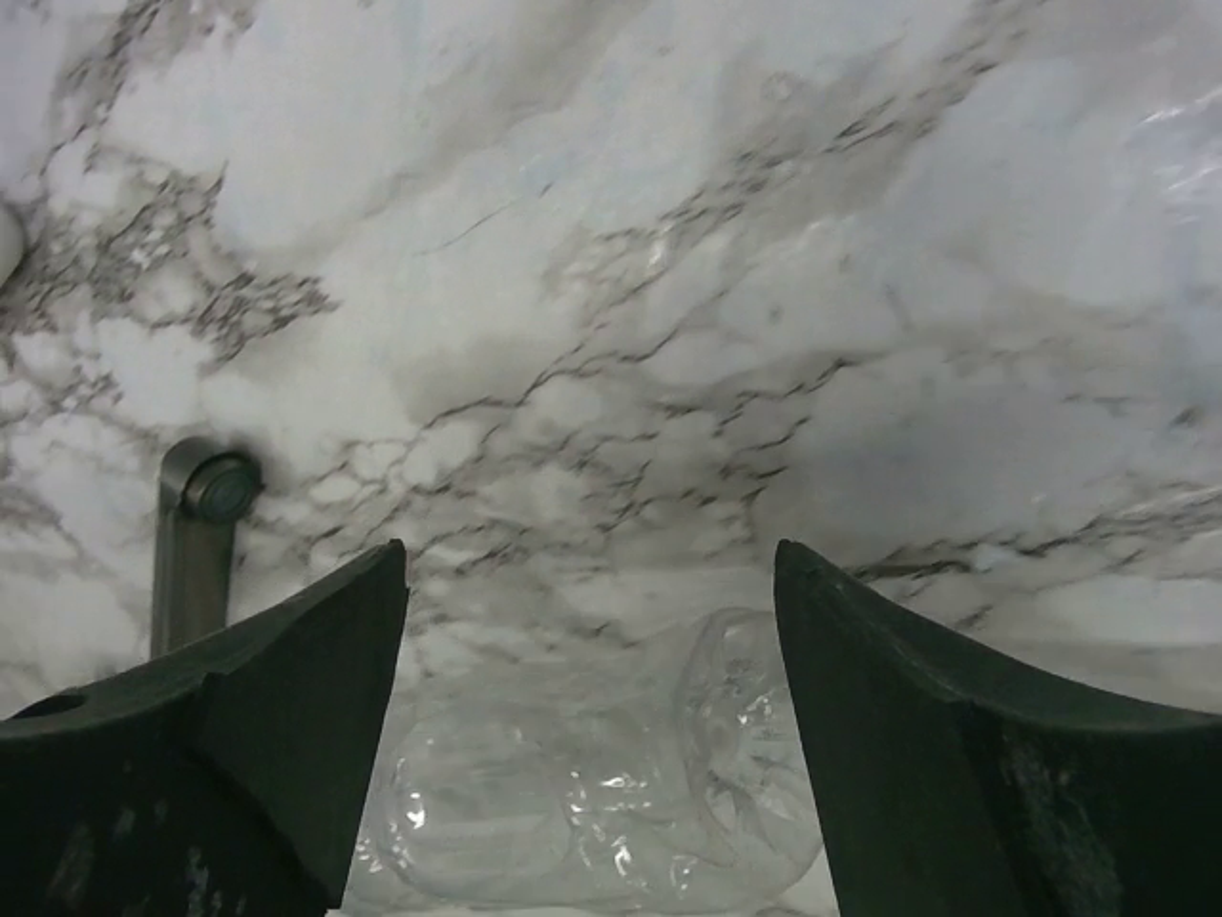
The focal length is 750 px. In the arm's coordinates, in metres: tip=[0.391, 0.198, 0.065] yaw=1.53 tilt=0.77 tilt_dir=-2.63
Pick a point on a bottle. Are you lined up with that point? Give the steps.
Bottle: at (634, 782)
Spot straight below the gripper: (681, 498)
Gap right in the image: about -0.016 m
Gap up in the image: about -0.092 m
Image right, in the arm's axes = (cos(yaw), sin(yaw)) = (cos(1.53), sin(1.53)) = (0.041, 0.999)
Image up, in the arm's axes = (-sin(yaw), cos(yaw)) = (-0.999, 0.041)
Move = gap right * image right + gap up * image up = -0.016 * (0.041, 0.999) + (-0.092) * (-0.999, 0.041) = (0.091, -0.020) m
Goal = tip + move = (0.391, 0.198) + (0.091, -0.020) = (0.482, 0.178) m
Length of the move = sqrt(0.091^2 + (-0.020)^2) = 0.093 m
Lined up (within 0.02 m)? 0.093 >= 0.02, so no
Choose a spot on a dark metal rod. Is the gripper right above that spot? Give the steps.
Dark metal rod: at (210, 482)
Spot straight below the gripper: (681, 498)
Gap right in the image: about -0.154 m
Gap up in the image: about -0.006 m, ignoring height (the point only appears above the landing spot because of the viewpoint)
Image right, in the arm's axes = (cos(yaw), sin(yaw)) = (cos(1.53), sin(1.53)) = (0.041, 0.999)
Image up, in the arm's axes = (-sin(yaw), cos(yaw)) = (-0.999, 0.041)
Move = gap right * image right + gap up * image up = -0.154 * (0.041, 0.999) + (-0.006) * (-0.999, 0.041) = (0.000, -0.154) m
Goal = tip + move = (0.391, 0.198) + (0.000, -0.154) = (0.391, 0.044) m
Length of the move = sqrt(0.000^2 + (-0.154)^2) = 0.154 m
Lined up (within 0.02 m)? 0.154 >= 0.02, so no
